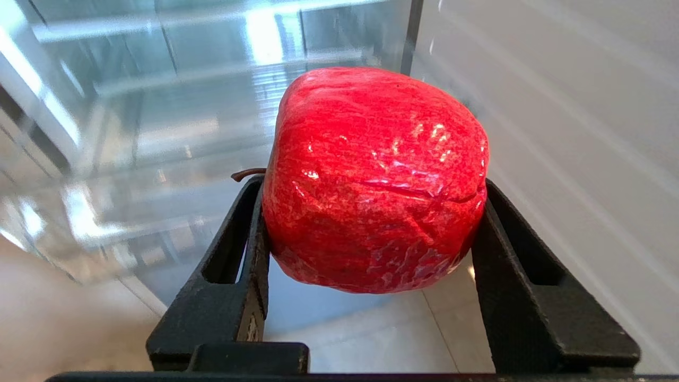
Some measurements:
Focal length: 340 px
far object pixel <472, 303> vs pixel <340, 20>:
Pixel <472, 303>
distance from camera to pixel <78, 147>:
0.511 m
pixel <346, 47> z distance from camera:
0.580 m
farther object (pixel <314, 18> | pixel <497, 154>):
Pixel <314, 18>
